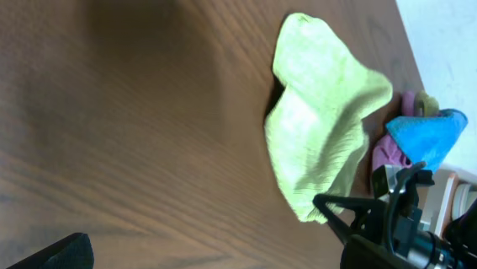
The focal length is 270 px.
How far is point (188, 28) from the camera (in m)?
0.236
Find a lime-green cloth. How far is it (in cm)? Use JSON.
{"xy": [336, 92], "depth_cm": 38.3}
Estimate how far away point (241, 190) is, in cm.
30.7
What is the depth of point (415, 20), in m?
0.562
